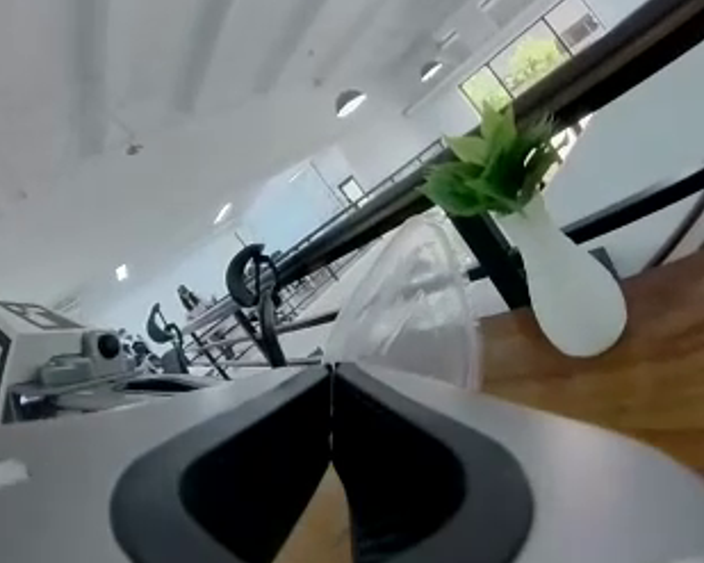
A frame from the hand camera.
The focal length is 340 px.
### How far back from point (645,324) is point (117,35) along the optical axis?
Around 2.109 m

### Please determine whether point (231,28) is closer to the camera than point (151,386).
No

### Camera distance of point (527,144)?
Around 0.309 m

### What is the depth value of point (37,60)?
Around 2.037 m

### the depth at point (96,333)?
Around 0.210 m

